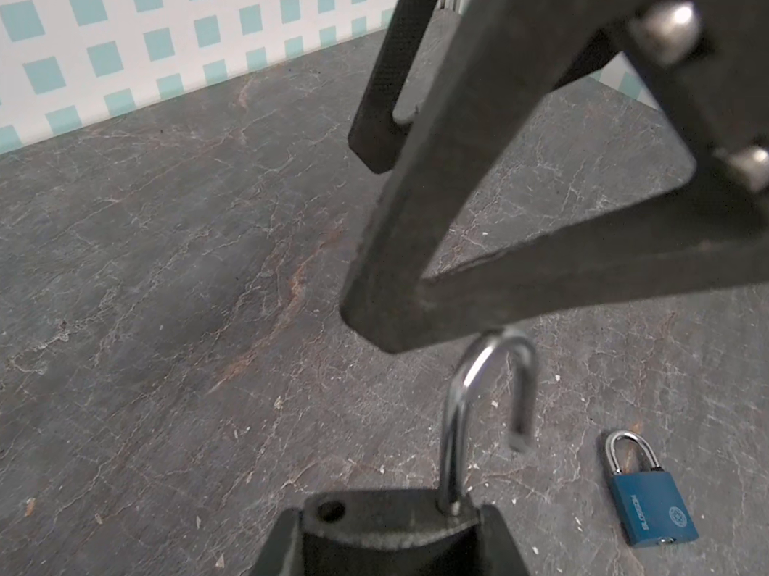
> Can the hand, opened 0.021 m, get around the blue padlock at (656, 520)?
no
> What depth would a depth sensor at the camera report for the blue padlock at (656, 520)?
0.273 m
